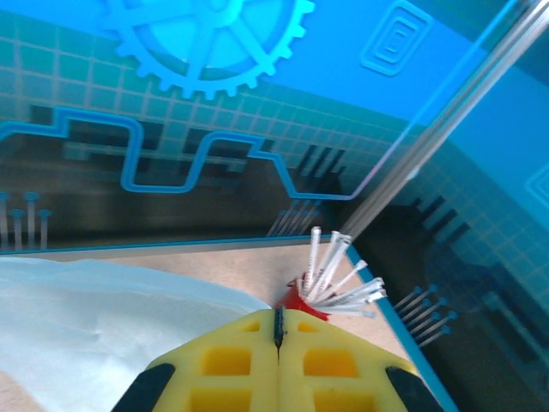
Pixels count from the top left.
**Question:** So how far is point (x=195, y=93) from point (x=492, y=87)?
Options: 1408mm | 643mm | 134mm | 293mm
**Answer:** 643mm

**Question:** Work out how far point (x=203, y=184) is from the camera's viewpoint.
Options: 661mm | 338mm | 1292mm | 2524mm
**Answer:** 661mm

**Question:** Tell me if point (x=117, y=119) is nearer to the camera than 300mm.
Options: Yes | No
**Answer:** No

